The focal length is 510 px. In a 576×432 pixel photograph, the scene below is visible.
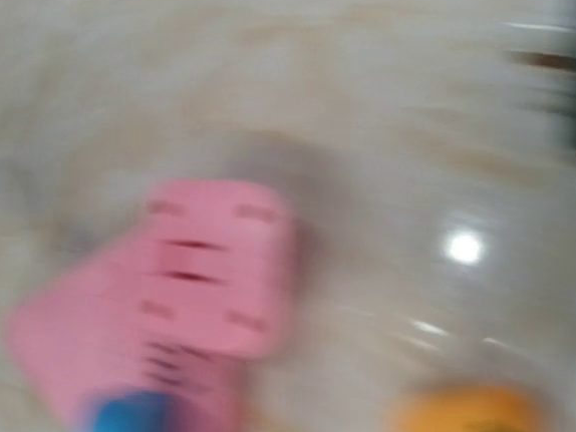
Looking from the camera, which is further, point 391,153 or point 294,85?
point 294,85

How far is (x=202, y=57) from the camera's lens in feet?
0.899

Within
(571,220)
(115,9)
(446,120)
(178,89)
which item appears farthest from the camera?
(115,9)

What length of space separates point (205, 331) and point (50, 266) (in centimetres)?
15.4

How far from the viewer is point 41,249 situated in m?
0.294

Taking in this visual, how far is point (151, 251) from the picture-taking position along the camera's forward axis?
20.9 centimetres

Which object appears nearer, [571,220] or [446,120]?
[571,220]

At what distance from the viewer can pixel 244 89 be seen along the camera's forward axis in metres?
0.257

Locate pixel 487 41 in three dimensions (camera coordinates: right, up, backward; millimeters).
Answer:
(88, 77, -212)

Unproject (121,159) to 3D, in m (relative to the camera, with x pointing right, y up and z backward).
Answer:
(-0.094, 0.032, -0.281)

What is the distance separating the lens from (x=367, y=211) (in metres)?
0.217

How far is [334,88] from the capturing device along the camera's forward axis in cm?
23.7

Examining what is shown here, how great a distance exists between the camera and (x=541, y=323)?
180 mm

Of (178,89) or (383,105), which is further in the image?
(178,89)

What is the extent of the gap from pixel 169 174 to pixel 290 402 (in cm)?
13.1

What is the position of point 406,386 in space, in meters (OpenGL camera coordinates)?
(0.047, -0.068, -0.194)

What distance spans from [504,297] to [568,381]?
0.040 m

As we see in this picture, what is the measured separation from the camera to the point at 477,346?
18.7cm

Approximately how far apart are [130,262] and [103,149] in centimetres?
10.5

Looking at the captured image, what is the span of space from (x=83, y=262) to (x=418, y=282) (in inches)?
7.26

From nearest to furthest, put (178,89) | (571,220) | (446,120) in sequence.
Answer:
(571,220) → (446,120) → (178,89)

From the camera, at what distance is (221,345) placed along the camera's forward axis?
180 mm

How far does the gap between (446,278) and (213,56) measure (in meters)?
0.169
